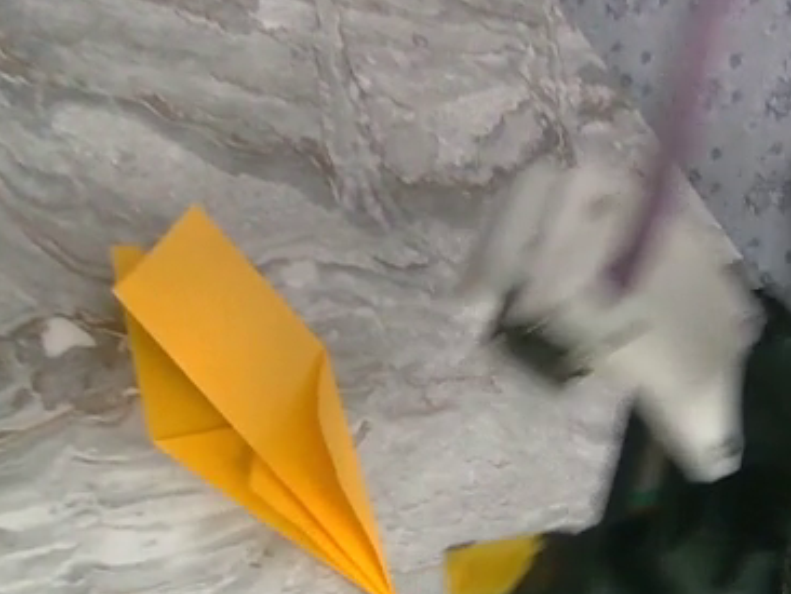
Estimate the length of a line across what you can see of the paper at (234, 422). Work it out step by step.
Real size ≈ 8.8 cm
Endpoints: (159, 444), (338, 394)
Apparent size = sqrt((338 - 159)^2 + (444 - 394)^2) = 186 px
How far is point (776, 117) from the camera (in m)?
0.750
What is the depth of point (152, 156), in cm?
44.6
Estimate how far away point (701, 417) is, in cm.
21.7
